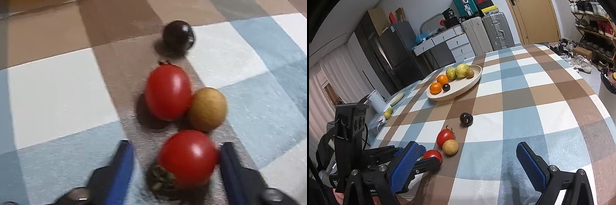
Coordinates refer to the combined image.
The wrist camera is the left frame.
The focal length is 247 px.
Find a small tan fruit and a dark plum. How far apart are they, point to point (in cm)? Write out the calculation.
Small tan fruit: pixel (207, 109), depth ≈ 15.9 cm
Dark plum: pixel (178, 36), depth ≈ 20.4 cm
Difference across the image ≈ 5.9 cm
Depth difference = 20.4 - 15.9 = 4.5 cm
Distance = sqrt(difference across the image^2 + depth difference^2) = sqrt(5.9^2 + 4.5^2) = 7.4 cm
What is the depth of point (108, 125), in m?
0.161
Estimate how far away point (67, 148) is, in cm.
14.4
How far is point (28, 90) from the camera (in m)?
0.162
